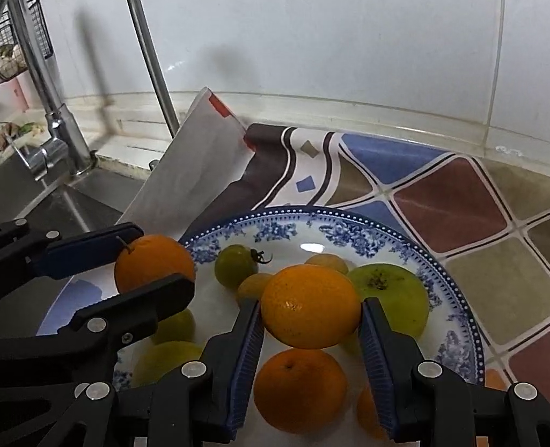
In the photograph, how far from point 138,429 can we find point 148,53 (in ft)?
0.738

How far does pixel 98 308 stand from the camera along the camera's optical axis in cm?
10.6

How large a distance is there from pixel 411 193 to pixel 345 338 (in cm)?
15.8

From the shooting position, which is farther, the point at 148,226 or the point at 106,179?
the point at 106,179

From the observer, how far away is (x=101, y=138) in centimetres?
47.3

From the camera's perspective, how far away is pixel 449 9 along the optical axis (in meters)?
0.161

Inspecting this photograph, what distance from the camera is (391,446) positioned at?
12.0cm

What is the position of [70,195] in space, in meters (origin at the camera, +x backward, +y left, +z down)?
(-0.402, 0.290, -0.037)

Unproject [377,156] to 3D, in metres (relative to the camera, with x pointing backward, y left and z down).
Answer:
(-0.236, -0.076, -0.050)

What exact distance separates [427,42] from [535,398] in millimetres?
219

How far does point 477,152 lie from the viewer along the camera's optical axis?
8.05 inches

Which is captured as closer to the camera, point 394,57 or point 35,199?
point 394,57

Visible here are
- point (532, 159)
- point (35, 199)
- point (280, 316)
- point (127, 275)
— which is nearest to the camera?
point (280, 316)

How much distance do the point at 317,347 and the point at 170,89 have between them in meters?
0.352

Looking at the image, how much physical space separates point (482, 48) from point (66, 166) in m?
0.517

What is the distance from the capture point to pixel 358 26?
20.6 centimetres

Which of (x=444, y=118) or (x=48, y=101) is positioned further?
(x=48, y=101)

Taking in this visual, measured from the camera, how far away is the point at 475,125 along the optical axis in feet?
0.675

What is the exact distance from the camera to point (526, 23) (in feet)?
0.440

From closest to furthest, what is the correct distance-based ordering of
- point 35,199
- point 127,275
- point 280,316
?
point 280,316 → point 127,275 → point 35,199

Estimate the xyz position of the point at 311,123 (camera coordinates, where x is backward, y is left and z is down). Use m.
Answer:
(-0.271, -0.030, -0.085)

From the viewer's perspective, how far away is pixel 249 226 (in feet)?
0.784

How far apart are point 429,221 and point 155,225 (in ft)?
0.673
